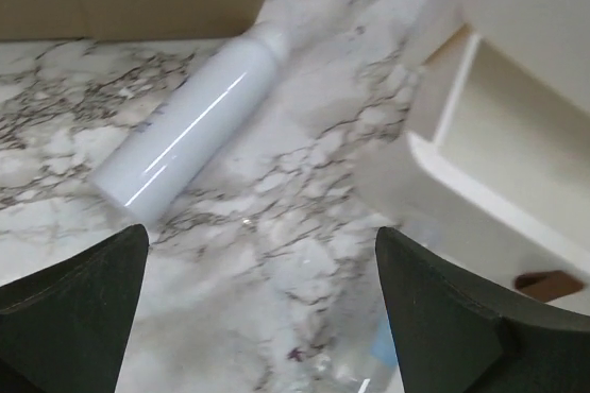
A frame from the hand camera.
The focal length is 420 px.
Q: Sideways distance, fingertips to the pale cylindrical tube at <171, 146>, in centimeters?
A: Left 5.2 centimeters.
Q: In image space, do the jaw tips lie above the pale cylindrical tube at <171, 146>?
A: No.
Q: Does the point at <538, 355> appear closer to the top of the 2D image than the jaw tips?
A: No.
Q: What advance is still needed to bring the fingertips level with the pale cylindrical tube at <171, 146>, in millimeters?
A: About 79 millimeters.
